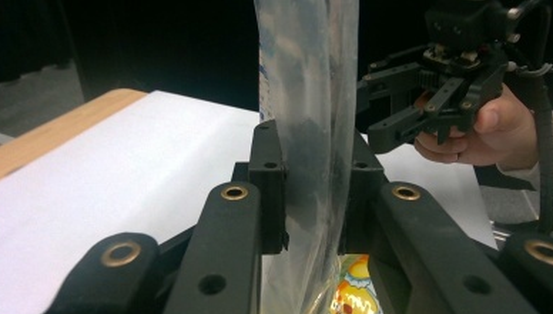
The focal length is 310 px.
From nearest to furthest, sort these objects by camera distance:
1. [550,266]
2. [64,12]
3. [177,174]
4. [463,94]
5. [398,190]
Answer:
[550,266]
[398,190]
[463,94]
[177,174]
[64,12]

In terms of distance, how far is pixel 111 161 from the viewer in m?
0.371

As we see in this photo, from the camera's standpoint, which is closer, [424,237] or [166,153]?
[424,237]

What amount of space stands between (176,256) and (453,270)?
0.184ft

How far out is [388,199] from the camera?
0.075m

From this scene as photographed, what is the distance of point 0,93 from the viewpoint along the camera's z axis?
190.3cm

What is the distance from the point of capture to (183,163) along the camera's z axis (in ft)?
1.234

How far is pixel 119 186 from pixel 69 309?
320 mm

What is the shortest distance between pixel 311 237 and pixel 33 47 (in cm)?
278.5

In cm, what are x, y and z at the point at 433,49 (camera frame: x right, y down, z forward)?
(13.8, -9.4, 26.7)

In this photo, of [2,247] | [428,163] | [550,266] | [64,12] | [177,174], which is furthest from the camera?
[64,12]

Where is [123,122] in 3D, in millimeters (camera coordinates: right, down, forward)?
(-219, -50, 447)

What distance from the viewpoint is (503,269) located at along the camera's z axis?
60mm

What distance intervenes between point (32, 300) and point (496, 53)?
397 millimetres

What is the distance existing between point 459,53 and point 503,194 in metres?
1.703

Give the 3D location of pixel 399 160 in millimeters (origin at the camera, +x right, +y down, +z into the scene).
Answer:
(168, 5, 416)

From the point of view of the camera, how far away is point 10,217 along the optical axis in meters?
0.294

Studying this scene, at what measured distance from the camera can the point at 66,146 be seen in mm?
390

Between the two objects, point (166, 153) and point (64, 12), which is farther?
point (64, 12)

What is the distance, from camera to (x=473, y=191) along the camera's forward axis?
1.216 ft

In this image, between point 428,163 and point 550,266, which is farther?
point 428,163

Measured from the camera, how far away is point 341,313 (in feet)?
0.704

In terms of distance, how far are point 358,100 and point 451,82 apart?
0.071 metres
